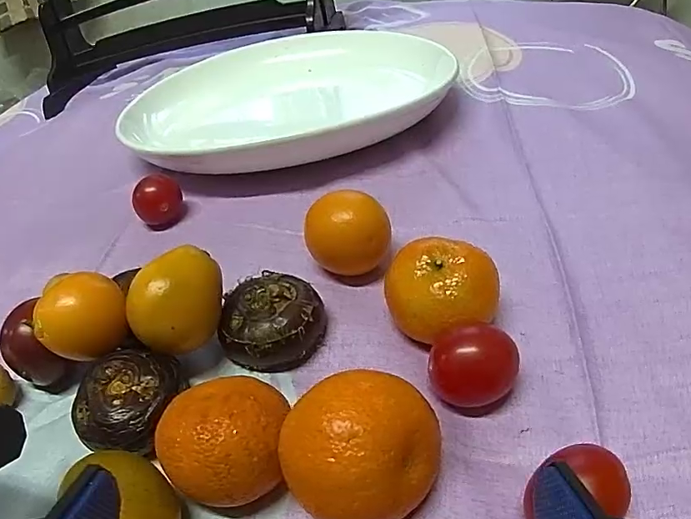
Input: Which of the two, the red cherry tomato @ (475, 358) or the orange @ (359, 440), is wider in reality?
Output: the orange
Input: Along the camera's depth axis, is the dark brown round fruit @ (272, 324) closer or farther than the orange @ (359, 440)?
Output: farther
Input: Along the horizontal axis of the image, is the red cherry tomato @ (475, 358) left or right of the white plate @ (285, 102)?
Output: right
